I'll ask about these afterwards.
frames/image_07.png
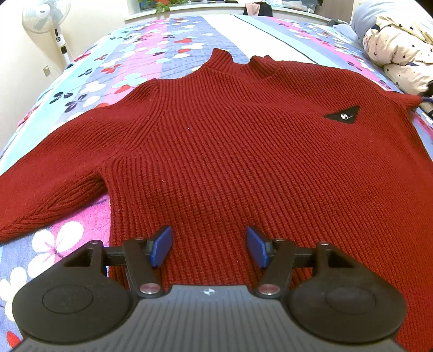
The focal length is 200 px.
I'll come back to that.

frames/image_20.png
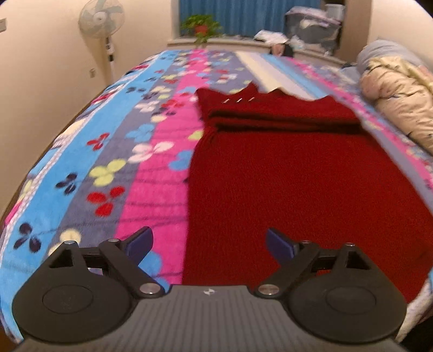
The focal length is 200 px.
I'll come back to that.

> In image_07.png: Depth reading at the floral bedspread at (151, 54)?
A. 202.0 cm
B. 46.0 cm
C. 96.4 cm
B
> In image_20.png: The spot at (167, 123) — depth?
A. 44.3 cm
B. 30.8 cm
A
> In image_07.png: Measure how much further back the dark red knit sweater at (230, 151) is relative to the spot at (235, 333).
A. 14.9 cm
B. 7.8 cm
A
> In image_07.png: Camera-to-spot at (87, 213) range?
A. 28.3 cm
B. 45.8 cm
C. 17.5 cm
C
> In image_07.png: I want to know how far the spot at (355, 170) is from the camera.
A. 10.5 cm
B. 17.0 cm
B
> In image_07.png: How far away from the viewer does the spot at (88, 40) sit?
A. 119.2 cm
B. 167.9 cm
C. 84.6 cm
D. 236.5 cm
A
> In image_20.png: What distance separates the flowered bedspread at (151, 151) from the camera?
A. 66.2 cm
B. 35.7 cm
B
